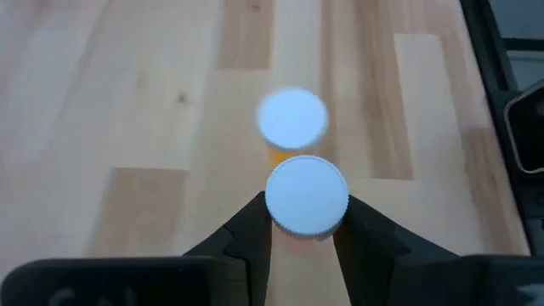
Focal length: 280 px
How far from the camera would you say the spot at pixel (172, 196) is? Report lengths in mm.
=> 156mm
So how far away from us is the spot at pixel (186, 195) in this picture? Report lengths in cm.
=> 15.6cm
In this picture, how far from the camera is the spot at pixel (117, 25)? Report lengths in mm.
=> 206mm
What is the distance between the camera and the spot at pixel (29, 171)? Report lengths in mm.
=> 164mm
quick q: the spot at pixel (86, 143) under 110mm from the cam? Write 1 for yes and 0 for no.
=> 0
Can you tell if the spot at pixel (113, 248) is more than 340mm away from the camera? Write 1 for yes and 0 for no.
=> 0
